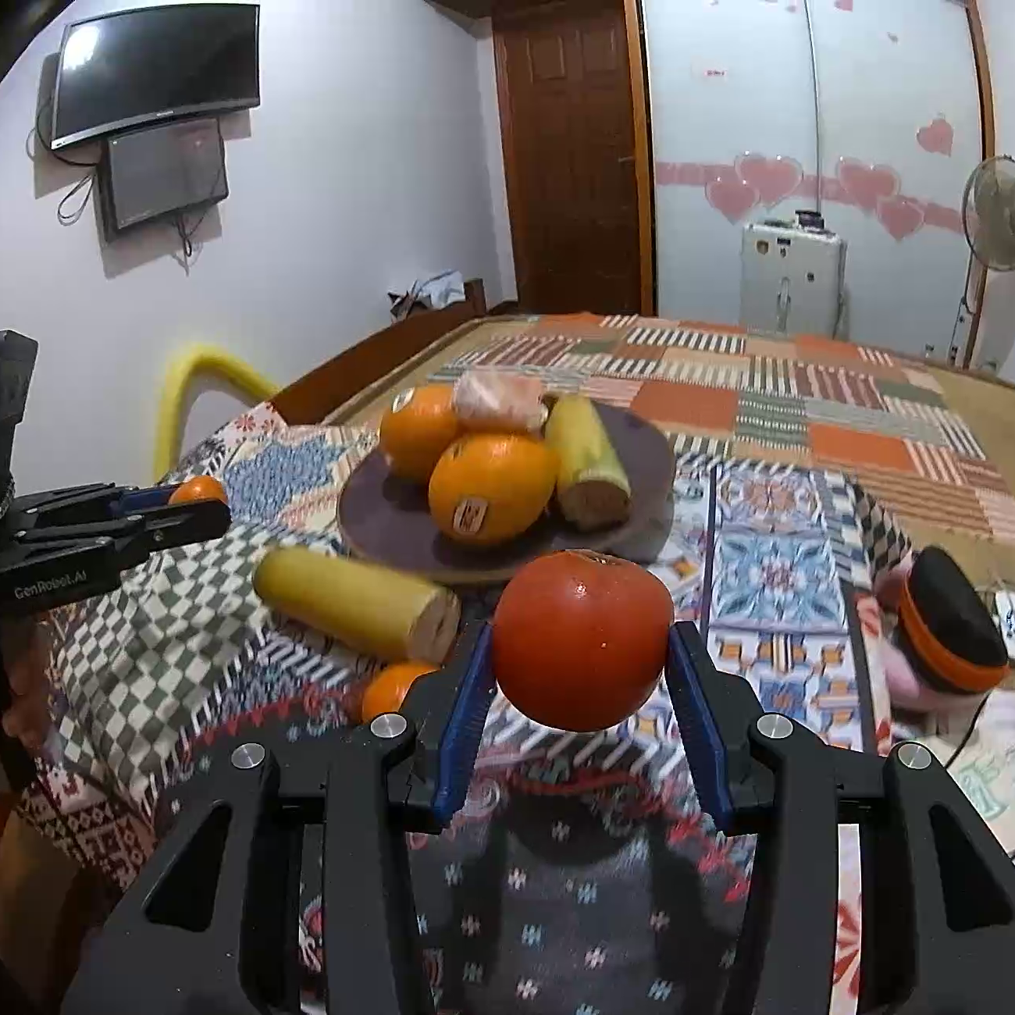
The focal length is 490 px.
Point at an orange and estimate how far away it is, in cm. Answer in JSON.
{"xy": [493, 484], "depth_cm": 20.2}
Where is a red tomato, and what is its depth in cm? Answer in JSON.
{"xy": [579, 642], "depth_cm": 10.5}
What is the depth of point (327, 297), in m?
1.471
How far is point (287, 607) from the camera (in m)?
0.194
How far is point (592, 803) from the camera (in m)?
0.142
